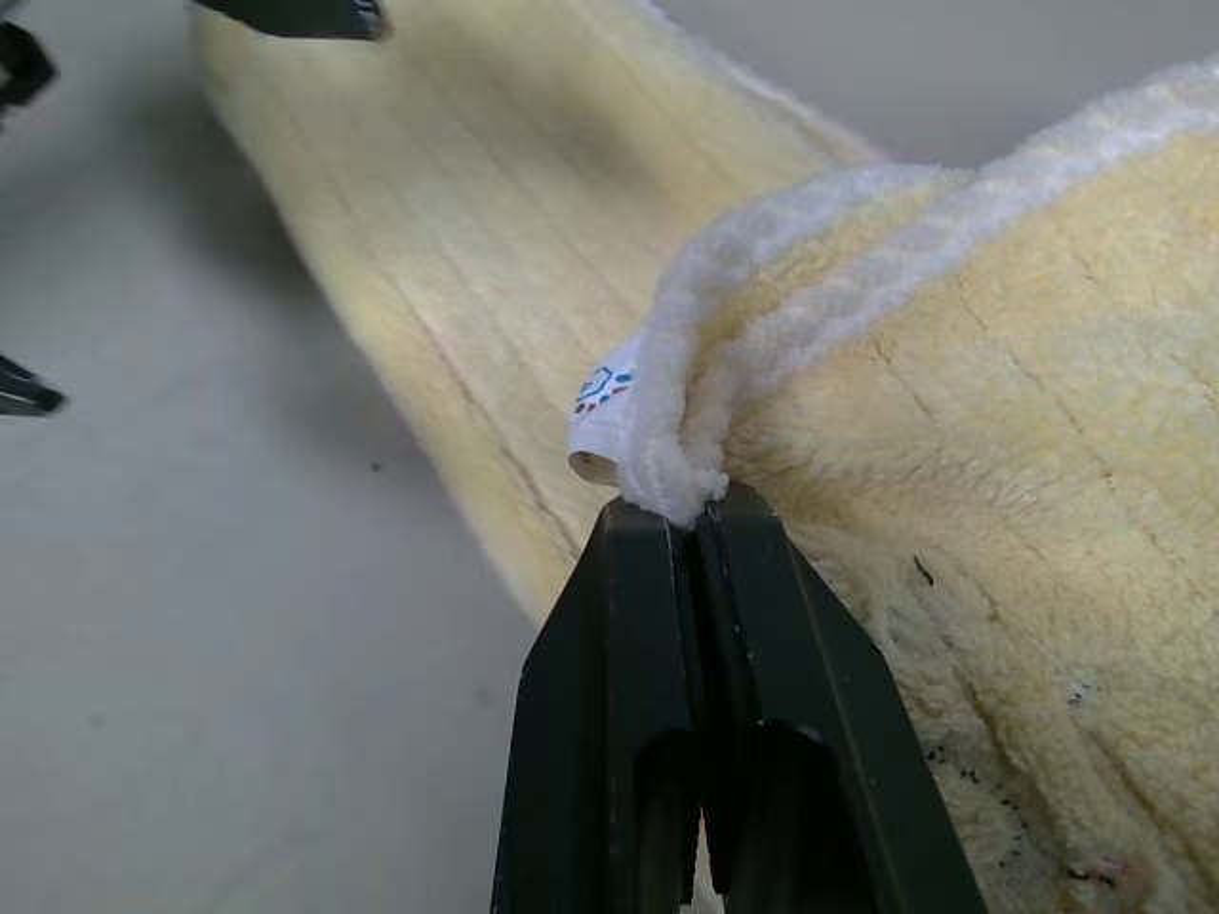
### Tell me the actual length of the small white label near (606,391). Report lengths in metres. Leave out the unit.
0.016

